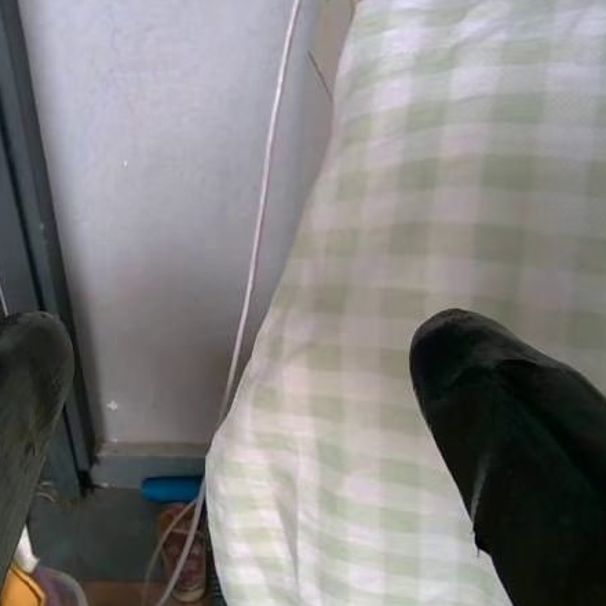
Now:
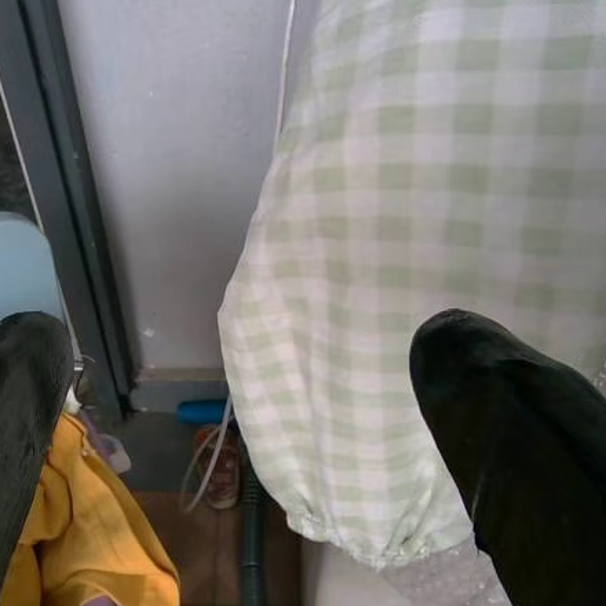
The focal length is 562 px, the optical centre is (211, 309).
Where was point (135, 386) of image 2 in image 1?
[96, 461]
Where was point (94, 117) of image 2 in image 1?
[64, 184]
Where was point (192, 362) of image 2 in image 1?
[160, 436]
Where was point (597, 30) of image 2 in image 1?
out of view
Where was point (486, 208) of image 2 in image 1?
hidden
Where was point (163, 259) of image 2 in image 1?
[131, 331]
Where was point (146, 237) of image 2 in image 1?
[114, 308]
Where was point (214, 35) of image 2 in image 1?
[194, 108]
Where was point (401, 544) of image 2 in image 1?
out of view
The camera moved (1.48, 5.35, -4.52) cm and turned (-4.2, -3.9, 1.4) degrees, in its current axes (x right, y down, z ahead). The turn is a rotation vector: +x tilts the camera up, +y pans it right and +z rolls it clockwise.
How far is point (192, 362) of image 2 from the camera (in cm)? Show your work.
Same point in image 1: (160, 436)
Lens distortion: small
Corrected for the turn = (160, 436) rotated by (4.2, 3.9, -1.4) degrees = (201, 394)
Shift in y = 394 − 362 = 32 px
Pixels from centre = 394 − 309 = 85 px
Depth = (focal length × move down − pixels from centre × move ahead) ÷ shift = (562 × 5.35 − 85 × (-4.52)) ÷ 32 = (3006.7 − (-384.2)) ÷ 32 = 3390.9 ÷ 32 = 106.0 cm
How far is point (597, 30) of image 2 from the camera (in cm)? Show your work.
Same point in image 1: out of view, so can't triangulate
Estimated depth ≈ 18.6 cm
